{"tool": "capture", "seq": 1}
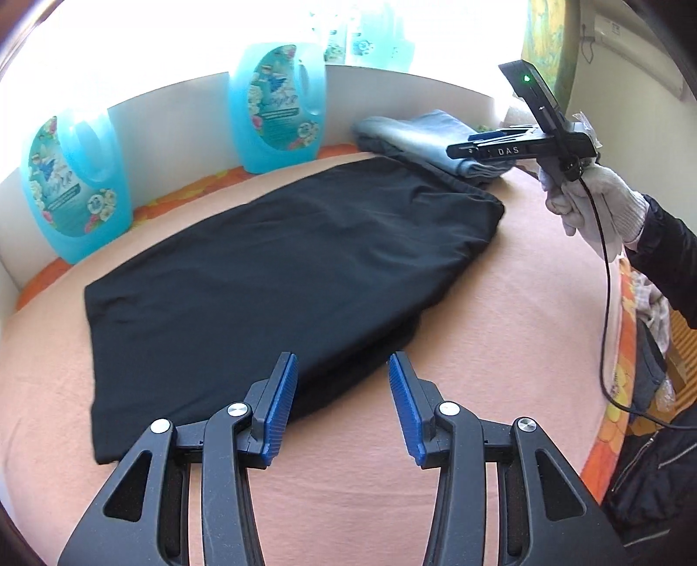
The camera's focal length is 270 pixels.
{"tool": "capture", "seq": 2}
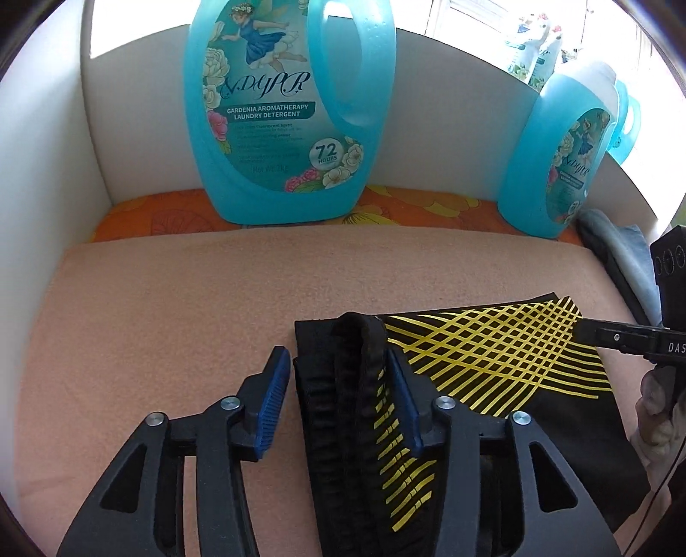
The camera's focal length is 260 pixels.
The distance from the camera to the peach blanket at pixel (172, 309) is 148 millimetres.
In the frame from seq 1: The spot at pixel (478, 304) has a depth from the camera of 217 millimetres.
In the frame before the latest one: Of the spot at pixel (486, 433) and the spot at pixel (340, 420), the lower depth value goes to the spot at pixel (486, 433).
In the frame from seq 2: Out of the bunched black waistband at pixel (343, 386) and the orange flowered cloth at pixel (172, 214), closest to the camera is the bunched black waistband.
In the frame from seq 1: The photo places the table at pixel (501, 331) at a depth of 197 millimetres.
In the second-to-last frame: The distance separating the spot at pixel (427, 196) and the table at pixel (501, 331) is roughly 217 millimetres.
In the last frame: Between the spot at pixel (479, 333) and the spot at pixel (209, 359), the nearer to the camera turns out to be the spot at pixel (209, 359).
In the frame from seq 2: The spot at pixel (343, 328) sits 135 millimetres from the camera.
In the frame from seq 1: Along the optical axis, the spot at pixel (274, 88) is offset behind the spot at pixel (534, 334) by 101 millimetres.
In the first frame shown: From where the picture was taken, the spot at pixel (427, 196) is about 340 millimetres away.
